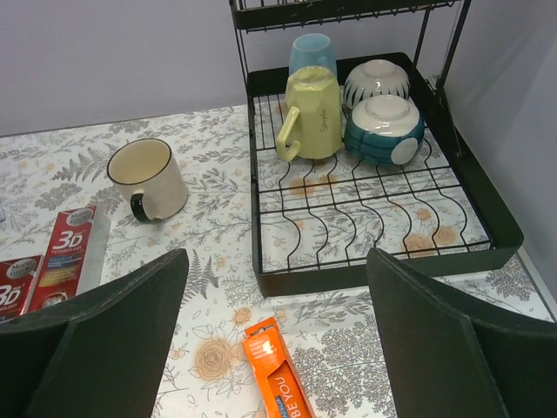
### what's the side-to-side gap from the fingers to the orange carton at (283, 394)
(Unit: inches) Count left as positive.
-0.2

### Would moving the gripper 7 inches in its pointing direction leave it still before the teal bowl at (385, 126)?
yes

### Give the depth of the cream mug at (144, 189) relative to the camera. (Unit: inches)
17.3

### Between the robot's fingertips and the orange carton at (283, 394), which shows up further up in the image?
the robot's fingertips

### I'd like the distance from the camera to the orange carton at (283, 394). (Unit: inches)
12.8

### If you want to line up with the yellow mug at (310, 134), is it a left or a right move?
right

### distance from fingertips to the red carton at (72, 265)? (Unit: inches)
14.9

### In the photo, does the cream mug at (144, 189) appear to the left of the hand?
yes

